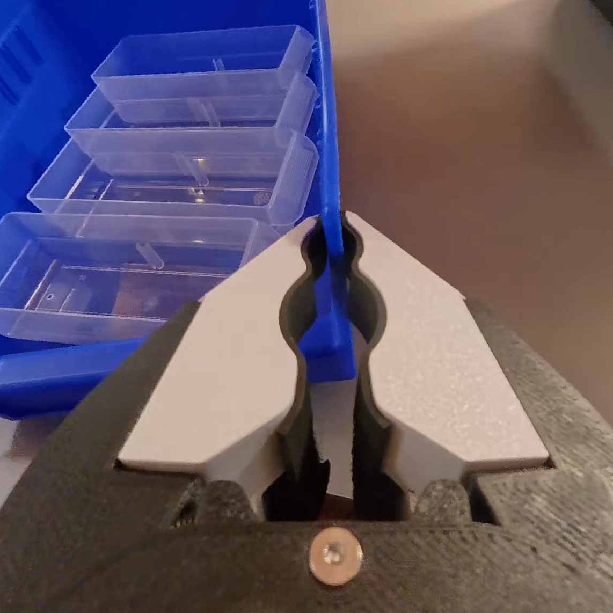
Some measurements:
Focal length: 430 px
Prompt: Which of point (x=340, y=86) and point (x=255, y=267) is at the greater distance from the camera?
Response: point (x=340, y=86)

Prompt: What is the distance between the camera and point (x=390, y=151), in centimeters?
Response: around 26.1 cm

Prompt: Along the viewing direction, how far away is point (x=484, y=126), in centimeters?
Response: around 25.5 cm

